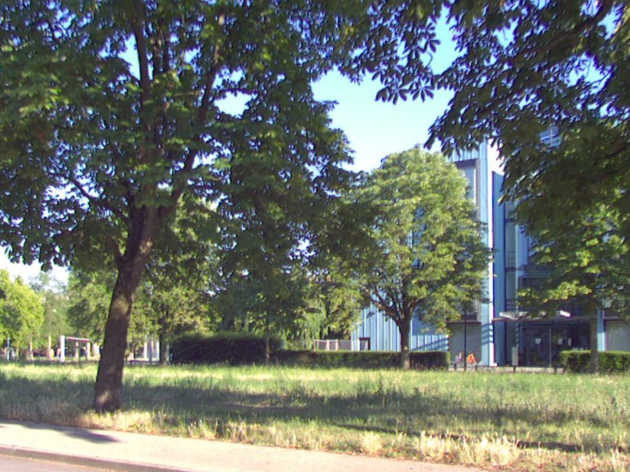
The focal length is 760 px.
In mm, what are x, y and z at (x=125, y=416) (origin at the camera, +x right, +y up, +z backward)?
(-3031, -2807, -11730)

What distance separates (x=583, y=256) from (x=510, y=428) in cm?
2077

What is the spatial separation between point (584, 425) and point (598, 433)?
1717 mm

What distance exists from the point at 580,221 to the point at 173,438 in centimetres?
792

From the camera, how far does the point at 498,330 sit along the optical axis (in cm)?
5039

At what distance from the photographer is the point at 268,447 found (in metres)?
9.32

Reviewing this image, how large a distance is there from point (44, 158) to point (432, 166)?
1017 inches

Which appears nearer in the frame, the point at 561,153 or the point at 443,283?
the point at 561,153

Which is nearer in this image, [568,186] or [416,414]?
[568,186]

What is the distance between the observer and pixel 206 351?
5168 cm

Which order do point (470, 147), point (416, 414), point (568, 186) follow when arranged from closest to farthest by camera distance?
point (470, 147), point (568, 186), point (416, 414)

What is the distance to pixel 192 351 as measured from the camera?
2058 inches

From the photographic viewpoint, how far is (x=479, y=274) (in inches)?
1510

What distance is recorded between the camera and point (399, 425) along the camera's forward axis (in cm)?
1117

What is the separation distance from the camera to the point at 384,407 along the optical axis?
14.0 m

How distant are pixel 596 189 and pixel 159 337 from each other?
36873 millimetres

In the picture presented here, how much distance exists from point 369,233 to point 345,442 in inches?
173

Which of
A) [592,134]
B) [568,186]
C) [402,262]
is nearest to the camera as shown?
[592,134]

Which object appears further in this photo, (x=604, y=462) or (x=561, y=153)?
(x=561, y=153)

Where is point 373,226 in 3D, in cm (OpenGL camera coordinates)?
(95, 14, -1278)

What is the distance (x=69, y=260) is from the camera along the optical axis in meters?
13.5

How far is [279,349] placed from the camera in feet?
159

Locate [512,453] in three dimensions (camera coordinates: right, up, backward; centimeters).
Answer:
(210, -227, -819)
